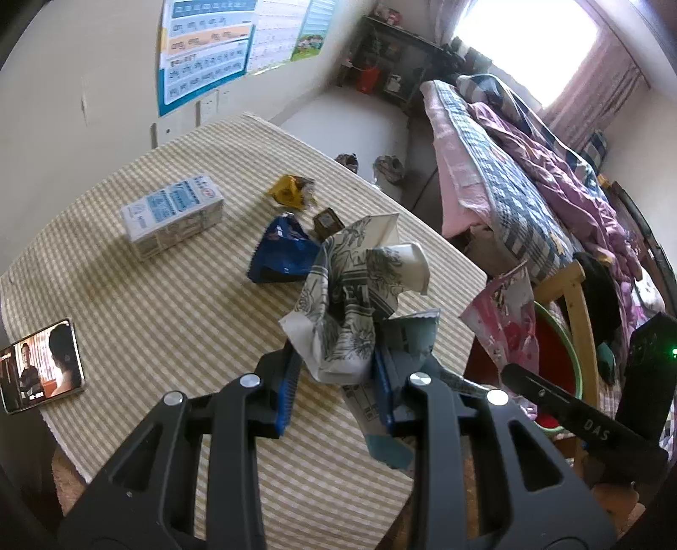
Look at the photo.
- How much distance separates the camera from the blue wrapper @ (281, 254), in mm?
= 249
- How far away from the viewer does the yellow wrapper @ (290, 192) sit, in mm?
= 303
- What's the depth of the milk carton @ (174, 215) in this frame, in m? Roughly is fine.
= 0.22
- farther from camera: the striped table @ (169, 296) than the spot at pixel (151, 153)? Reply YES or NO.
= NO
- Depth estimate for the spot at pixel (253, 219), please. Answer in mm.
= 298
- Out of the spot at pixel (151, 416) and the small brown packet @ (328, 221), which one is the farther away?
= small brown packet @ (328, 221)
